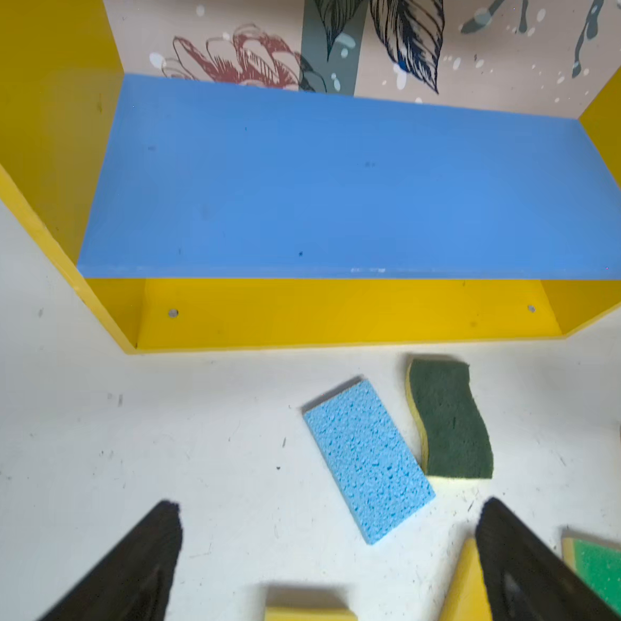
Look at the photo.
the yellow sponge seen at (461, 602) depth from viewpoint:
28.8 cm.
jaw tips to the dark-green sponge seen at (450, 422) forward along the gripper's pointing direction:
20.9 cm.
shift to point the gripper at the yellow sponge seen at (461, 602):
Right: 10.9 cm, down: 23.8 cm.
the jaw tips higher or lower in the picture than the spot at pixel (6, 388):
Lower.
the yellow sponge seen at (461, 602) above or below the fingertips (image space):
Below.
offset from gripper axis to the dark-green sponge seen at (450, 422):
Right: 12.4 cm, down: 16.6 cm.
